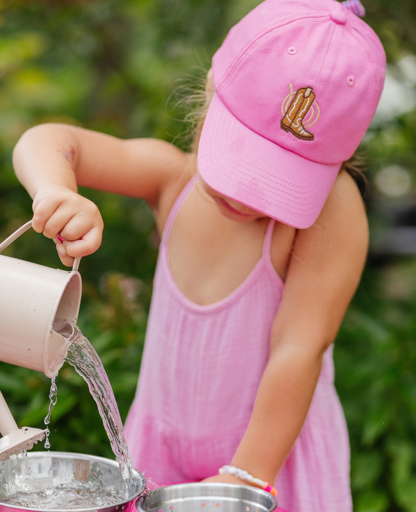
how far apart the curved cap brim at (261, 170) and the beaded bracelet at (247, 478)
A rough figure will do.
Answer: 266 mm
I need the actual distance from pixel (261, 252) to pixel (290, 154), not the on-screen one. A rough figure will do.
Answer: 117 mm
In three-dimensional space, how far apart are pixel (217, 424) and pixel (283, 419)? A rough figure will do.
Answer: 103 mm
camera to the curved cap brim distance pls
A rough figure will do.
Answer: 731 mm
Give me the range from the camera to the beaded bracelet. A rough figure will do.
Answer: 725 mm
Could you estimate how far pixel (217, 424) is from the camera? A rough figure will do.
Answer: 838 mm
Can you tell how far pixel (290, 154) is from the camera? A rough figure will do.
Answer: 737 mm
